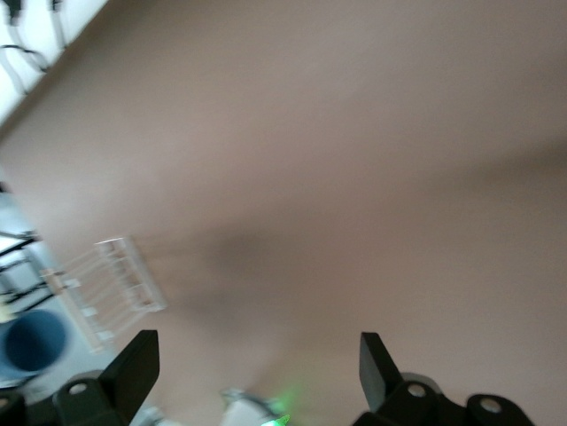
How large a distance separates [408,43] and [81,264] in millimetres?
1150

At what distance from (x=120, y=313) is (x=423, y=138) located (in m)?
1.10

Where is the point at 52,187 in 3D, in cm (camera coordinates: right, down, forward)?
(-67.6, -7.7, 98.5)

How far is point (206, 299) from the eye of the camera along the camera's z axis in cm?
82.9

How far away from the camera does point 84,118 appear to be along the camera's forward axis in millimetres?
762

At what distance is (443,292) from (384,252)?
10.2 centimetres

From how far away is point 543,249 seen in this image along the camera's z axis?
0.41m

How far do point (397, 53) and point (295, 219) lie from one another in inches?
11.53

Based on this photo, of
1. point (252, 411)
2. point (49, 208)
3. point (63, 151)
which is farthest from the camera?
point (49, 208)

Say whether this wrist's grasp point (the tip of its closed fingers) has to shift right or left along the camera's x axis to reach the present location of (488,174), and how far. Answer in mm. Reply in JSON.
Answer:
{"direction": "right", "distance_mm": 251}

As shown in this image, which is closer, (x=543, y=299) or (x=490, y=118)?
(x=490, y=118)

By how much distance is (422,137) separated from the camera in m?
0.42

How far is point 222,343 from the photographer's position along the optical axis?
2.907 feet

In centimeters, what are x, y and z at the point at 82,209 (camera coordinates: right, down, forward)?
(-56.6, -1.5, 94.8)

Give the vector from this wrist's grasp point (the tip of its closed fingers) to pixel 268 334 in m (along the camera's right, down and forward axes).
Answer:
(-0.027, 0.207, 0.601)

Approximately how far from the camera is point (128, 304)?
3.522 ft

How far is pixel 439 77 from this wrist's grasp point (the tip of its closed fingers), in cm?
36.0

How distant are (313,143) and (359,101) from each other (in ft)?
0.30

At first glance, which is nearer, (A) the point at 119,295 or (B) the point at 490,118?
(B) the point at 490,118

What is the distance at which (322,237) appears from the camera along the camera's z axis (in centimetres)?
57.0

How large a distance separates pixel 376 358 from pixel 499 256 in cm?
39.8

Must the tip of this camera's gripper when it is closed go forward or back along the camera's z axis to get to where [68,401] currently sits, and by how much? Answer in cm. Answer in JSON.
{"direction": "back", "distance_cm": 5.8}

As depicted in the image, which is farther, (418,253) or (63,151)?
(63,151)

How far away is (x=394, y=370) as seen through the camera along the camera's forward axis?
11.6 centimetres

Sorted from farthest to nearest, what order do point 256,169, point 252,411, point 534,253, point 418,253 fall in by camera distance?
point 252,411
point 256,169
point 418,253
point 534,253

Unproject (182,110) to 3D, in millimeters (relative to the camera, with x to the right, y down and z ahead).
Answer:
(-181, -183, 602)

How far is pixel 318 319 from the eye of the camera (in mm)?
663
